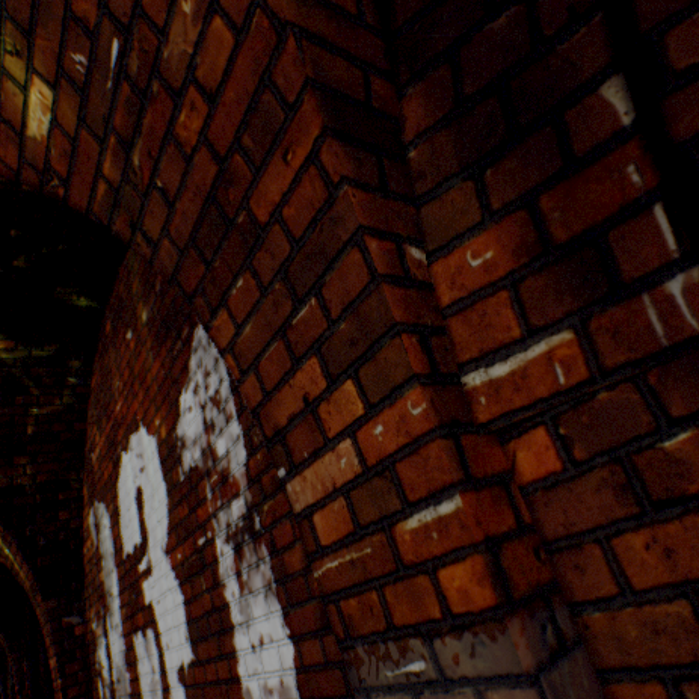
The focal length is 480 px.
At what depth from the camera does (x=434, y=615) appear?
766mm

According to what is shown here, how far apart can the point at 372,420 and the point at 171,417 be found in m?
1.97

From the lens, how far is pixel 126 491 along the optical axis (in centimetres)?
335

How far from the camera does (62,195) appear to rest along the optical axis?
5.32ft

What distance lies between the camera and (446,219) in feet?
2.89

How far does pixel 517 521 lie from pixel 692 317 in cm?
41

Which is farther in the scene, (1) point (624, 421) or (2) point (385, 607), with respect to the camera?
(2) point (385, 607)

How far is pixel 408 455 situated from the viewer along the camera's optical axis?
0.81 meters

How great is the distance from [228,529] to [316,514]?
1.10 meters

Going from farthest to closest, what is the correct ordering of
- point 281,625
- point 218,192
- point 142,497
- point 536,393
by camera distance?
point 142,497 → point 281,625 → point 218,192 → point 536,393

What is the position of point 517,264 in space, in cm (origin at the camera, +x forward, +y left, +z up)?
(76, -27, 13)

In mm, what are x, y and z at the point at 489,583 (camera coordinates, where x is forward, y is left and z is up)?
(675, -209, -347)

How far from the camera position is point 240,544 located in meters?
1.89

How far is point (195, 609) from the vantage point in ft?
7.47

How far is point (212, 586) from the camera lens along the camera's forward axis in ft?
6.94

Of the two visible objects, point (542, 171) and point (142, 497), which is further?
point (142, 497)

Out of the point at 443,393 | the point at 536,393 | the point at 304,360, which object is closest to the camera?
the point at 536,393

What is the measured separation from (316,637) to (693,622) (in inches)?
46.1

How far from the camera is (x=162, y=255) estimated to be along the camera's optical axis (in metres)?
1.42

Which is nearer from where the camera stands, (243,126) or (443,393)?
(443,393)

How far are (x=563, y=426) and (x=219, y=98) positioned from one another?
950 mm

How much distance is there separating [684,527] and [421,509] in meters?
0.38

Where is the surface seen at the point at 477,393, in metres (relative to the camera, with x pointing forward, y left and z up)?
(0.80, -0.22, -0.08)
